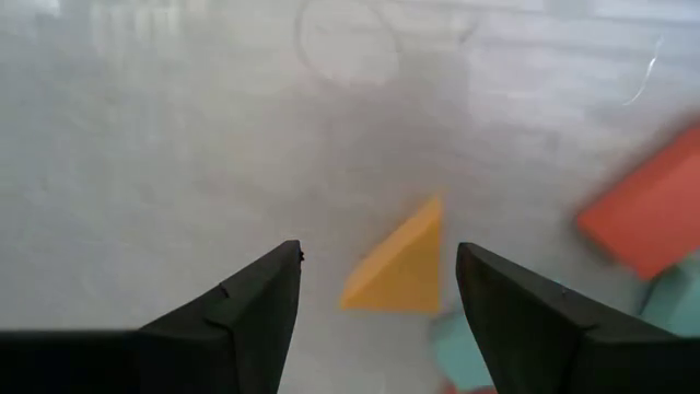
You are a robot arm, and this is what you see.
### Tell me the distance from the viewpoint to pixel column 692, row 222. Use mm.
about 128 mm

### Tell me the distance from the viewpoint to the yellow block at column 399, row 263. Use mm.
about 139 mm

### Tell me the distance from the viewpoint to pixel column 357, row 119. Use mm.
about 160 mm

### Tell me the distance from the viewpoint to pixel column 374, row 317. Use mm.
about 187 mm

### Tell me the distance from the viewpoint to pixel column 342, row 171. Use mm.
about 168 mm

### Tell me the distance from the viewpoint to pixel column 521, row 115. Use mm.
about 145 mm

